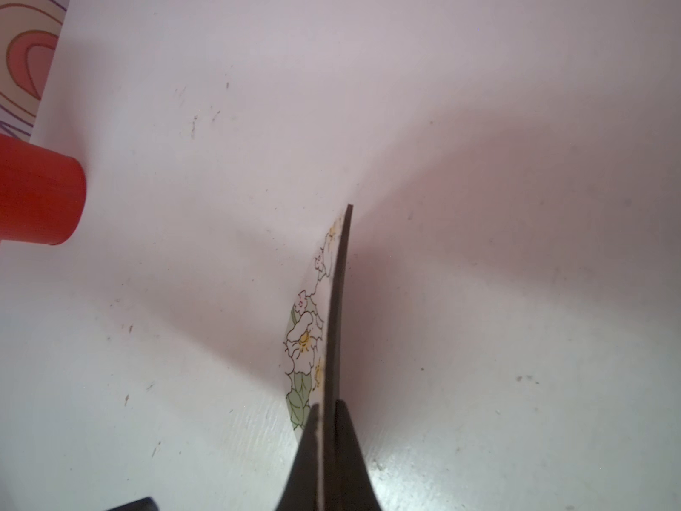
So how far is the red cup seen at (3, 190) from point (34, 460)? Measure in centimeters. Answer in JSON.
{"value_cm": 27.5}
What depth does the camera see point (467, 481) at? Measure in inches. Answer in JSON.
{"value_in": 6.7}
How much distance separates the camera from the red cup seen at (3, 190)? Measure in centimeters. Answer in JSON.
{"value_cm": 27.8}
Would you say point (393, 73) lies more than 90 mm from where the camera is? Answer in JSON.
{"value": true}
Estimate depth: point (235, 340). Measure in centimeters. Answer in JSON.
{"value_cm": 23.5}
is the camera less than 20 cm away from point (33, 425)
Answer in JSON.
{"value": false}
